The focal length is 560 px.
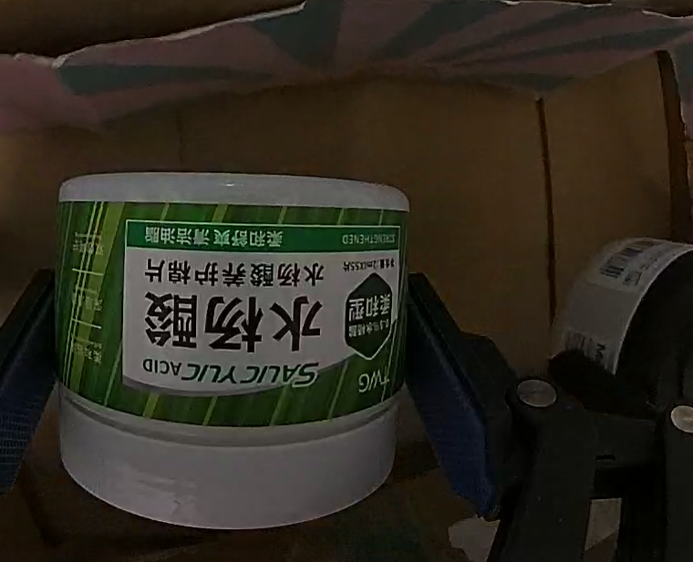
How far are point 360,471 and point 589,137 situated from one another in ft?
0.519

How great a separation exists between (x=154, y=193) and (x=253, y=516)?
5.3 centimetres

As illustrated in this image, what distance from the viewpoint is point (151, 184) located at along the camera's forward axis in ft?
0.247

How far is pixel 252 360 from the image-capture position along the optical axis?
0.260 ft

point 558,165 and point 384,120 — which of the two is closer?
point 384,120

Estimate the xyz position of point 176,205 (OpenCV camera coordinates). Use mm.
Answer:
(-24, -10, 75)

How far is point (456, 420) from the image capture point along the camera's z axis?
8.8 centimetres

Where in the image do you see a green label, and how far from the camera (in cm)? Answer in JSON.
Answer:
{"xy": [233, 301], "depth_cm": 7.7}

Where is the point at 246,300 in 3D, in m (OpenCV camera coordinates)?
(-0.014, 0.003, 0.078)

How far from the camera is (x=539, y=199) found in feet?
0.625

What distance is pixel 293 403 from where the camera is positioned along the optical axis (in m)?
0.083

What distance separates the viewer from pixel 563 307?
0.656ft

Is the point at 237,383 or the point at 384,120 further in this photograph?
the point at 384,120

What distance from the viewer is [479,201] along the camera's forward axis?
0.181m

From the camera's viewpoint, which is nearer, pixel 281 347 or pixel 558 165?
pixel 281 347

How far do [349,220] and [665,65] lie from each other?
20.5cm

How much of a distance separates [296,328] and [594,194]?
162 mm

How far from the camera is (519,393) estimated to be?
8.3 cm
